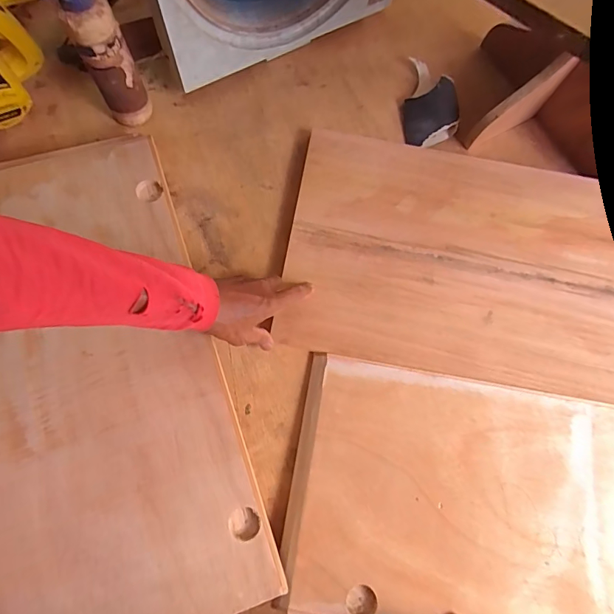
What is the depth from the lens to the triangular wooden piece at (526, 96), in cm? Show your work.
Opposite edges: (466, 149), (578, 60)
Physical size across the view ~ 21.9 cm
Apparent size = sqrt((578 - 466)**2 + (149 - 60)**2) = 143 px
Focal length ~ 420 px
Depth = focal length * physical size / apparent size = 420 * 21.9 / 143 = 64.3 cm
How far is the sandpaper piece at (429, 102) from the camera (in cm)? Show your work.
Opposite edges: (422, 61), (422, 147)
Physical size across the view ~ 13.9 cm
Apparent size = 147 - 61 = 86 px
Depth = focal length * physical size / apparent size = 420 * 13.9 / 86 = 67.9 cm
